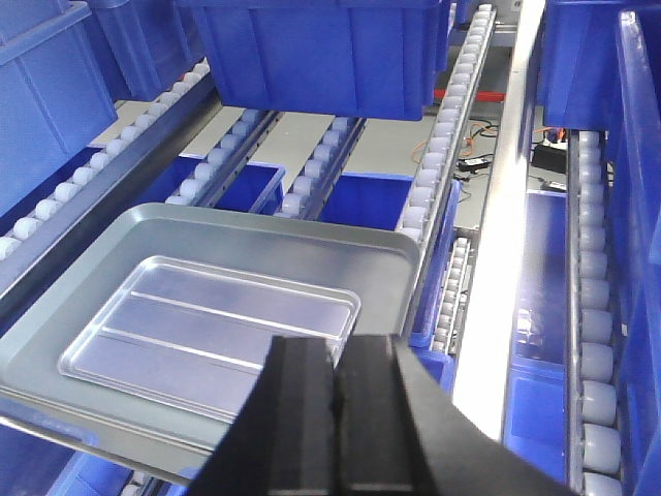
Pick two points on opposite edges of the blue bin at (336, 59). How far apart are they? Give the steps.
Actual size ≈ 32.0 cm
Edge pixels: (209, 59), (438, 59)
Apparent size = 438 − 209 = 229 px
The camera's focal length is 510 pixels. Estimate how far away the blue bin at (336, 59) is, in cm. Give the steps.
Distance from the camera = focal length × actual size ÷ apparent size = 510 × 32.0 ÷ 229 = 71.3 cm
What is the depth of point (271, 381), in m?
0.096
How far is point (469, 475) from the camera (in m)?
0.068
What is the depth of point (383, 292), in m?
0.469
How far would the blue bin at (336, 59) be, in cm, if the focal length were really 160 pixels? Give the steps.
Distance from the camera = focal length × actual size ÷ apparent size = 160 × 32.0 ÷ 229 = 22.4 cm
